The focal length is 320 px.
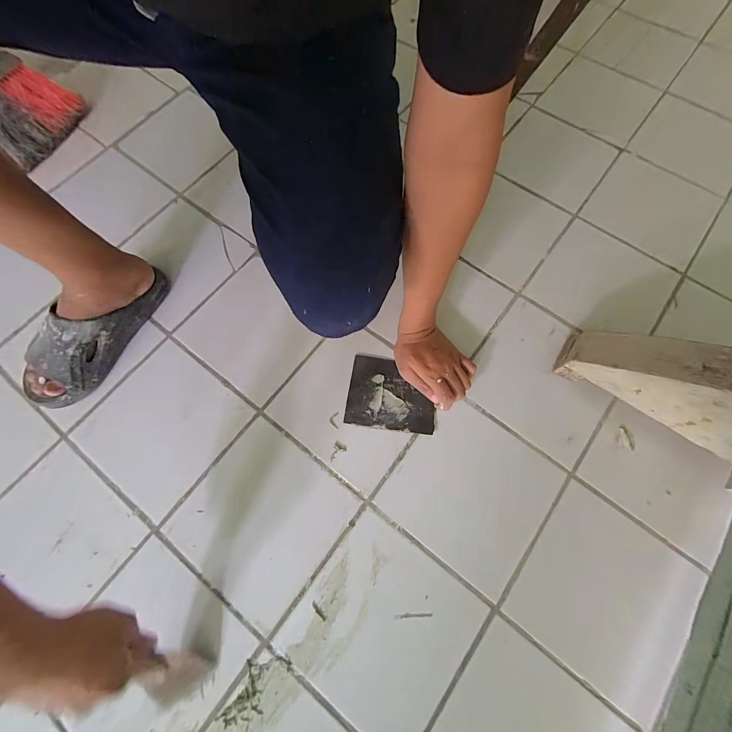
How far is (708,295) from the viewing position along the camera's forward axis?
0.681m

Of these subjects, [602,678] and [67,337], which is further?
[67,337]

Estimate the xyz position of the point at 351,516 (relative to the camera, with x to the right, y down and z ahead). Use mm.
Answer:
(-22, 217, 465)

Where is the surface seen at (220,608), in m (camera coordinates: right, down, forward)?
(-0.197, 0.327, 0.433)

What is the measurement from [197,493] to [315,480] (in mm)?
175

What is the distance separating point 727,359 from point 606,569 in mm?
313

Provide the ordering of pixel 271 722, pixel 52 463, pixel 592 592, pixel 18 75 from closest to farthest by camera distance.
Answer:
pixel 271 722 → pixel 592 592 → pixel 52 463 → pixel 18 75

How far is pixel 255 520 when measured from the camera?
470 mm

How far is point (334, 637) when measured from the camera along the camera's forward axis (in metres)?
0.421

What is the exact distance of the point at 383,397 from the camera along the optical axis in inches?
20.13

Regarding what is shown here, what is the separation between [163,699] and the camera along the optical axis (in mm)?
398

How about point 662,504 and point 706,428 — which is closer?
point 706,428

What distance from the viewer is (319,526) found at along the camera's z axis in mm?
465

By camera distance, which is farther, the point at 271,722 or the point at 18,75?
the point at 18,75

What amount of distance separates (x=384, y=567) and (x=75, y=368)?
53.9 cm

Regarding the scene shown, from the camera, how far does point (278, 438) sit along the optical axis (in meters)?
0.500

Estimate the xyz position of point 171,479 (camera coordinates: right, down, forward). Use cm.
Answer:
(-29.1, 17.0, 48.2)

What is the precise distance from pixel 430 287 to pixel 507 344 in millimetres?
206

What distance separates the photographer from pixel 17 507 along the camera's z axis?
449mm

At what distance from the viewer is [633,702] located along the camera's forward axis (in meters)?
0.393

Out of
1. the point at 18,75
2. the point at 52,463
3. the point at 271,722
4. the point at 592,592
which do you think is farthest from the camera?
the point at 18,75

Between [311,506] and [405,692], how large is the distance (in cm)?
25.1

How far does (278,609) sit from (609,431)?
1.782 ft
